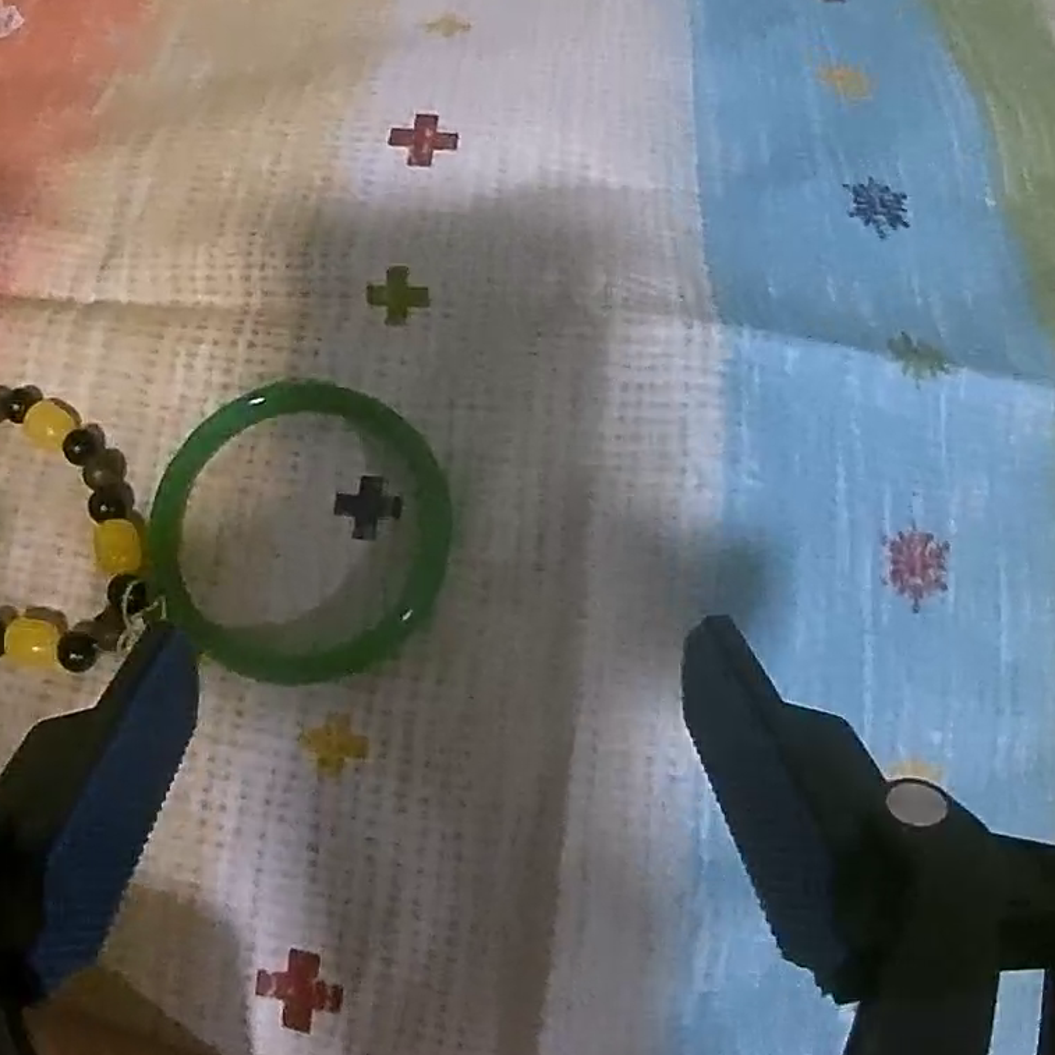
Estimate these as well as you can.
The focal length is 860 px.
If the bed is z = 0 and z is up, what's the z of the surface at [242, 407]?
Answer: 0.000 m
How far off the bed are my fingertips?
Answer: 0.058 m
